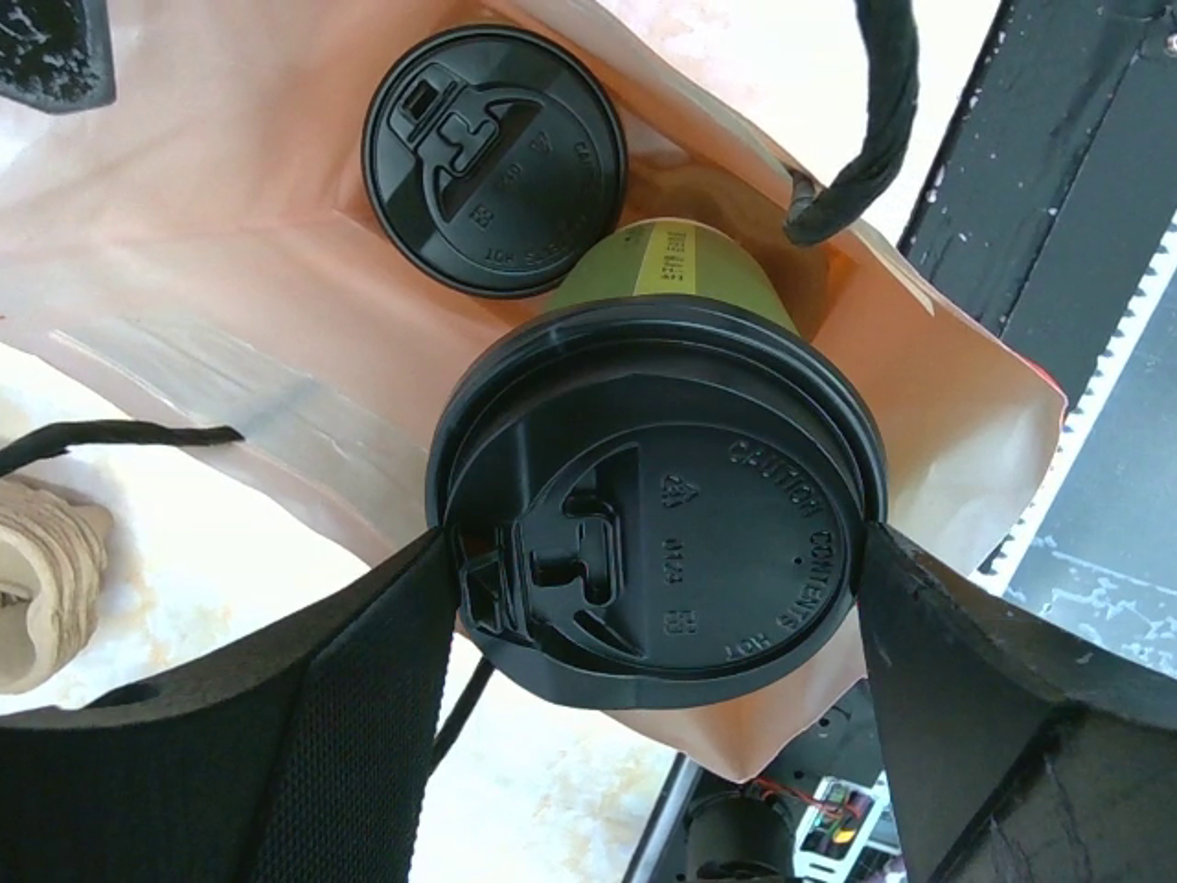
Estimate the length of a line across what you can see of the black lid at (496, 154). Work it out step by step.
True span ~ 8.7 cm
Edges: (401, 247), (586, 68)
Span in the image = sqrt((586 - 401)**2 + (247 - 68)**2) = 257 px
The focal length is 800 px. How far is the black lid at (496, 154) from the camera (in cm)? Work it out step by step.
Distance = focal length * true span / span in the image = 800 * 8.7 / 257 = 27.1 cm
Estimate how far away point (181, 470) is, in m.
0.447
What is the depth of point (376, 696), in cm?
10.0
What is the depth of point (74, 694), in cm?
49.4
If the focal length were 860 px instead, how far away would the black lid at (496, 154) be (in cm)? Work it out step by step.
Distance = focal length * true span / span in the image = 860 * 8.7 / 257 = 29.1 cm
